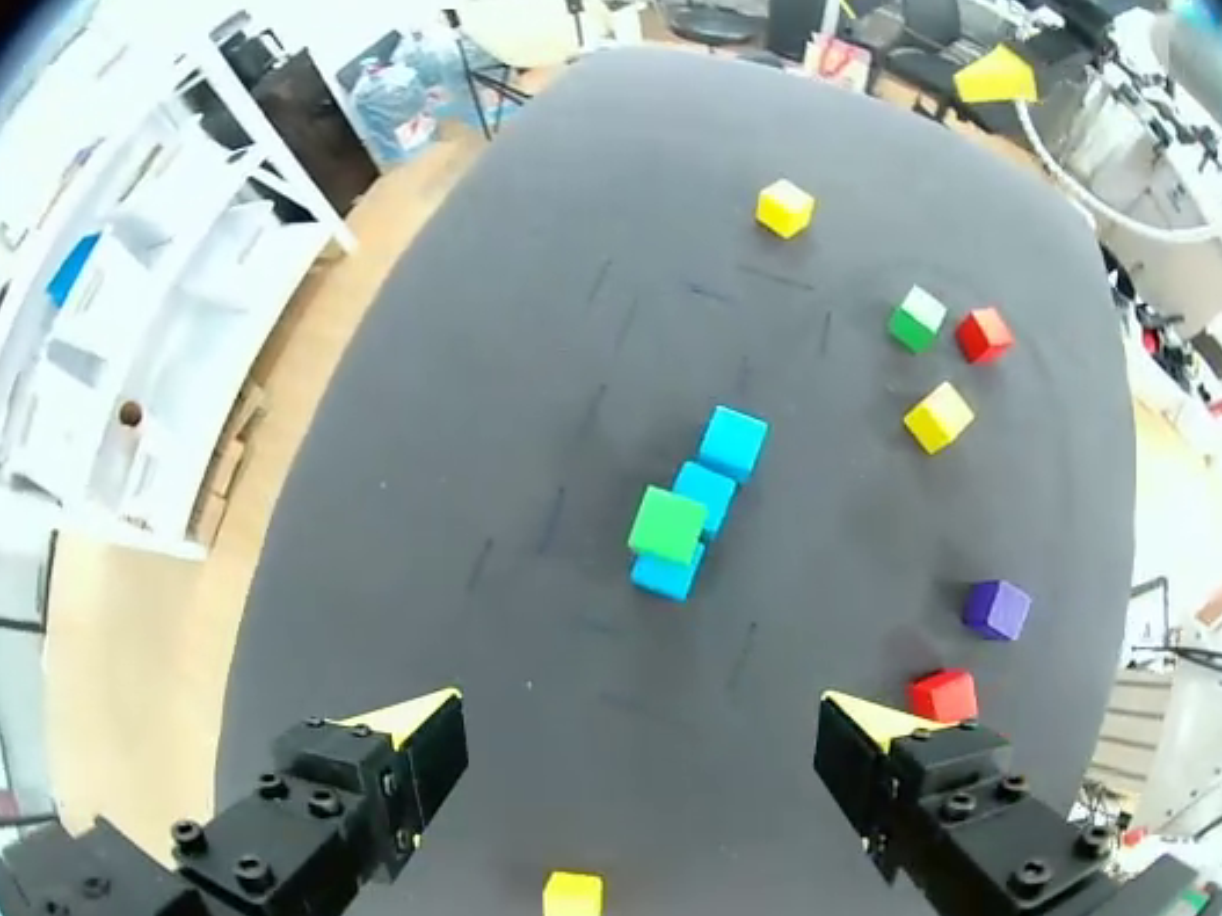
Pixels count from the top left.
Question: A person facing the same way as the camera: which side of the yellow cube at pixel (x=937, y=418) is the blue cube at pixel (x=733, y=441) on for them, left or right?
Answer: left

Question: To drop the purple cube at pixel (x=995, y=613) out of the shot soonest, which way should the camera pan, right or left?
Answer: left

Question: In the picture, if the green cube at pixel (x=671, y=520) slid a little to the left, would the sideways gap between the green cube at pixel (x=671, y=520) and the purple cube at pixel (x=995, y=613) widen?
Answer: yes

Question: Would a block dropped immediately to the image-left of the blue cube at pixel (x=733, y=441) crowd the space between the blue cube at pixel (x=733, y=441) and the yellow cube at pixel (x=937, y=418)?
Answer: no

